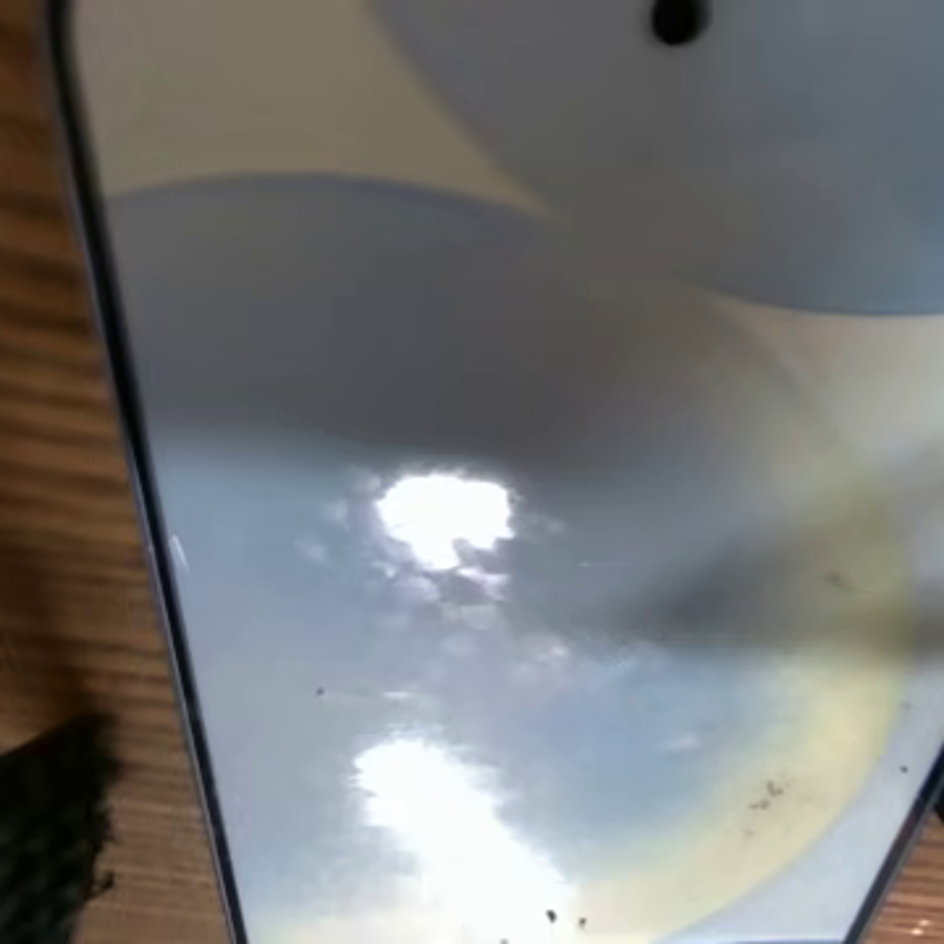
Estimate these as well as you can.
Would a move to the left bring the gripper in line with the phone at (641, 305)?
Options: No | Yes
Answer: No
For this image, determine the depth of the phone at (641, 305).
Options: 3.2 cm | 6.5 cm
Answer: 6.5 cm
